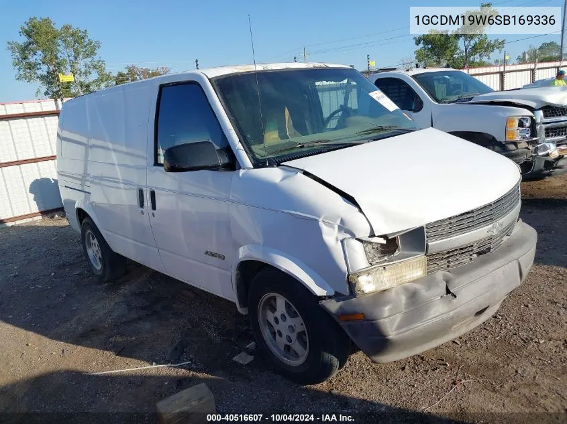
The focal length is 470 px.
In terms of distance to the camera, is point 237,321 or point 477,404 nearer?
point 477,404

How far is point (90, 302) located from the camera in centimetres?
530

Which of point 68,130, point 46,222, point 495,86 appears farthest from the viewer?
point 495,86

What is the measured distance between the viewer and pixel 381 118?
13.3 feet

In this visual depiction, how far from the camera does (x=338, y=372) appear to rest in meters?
3.34

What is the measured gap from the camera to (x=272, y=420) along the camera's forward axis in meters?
2.95

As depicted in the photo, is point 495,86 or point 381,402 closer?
point 381,402

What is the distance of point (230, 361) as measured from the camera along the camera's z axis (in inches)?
144

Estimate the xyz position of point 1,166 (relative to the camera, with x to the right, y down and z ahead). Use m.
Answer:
(-5.95, -0.96, 9.84)

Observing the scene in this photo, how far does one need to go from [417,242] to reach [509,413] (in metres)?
1.14

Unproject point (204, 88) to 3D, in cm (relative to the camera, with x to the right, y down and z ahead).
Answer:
(-61, -95, 359)

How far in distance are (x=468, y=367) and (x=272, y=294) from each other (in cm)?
145

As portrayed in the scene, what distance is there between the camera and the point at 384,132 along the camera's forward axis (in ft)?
12.4

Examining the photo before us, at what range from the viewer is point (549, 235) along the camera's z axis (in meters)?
5.46

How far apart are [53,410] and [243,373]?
1389 millimetres

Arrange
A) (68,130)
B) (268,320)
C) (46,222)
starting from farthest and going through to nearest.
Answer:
(46,222)
(68,130)
(268,320)

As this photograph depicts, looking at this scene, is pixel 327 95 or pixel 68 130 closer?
pixel 327 95

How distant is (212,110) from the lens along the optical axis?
3514 millimetres

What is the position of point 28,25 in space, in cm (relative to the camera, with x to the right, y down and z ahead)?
(-1619, -1189, 2964)

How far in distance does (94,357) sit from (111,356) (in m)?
0.16

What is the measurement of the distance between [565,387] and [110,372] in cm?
327

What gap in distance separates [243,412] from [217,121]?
205 centimetres

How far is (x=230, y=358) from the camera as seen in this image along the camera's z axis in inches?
146
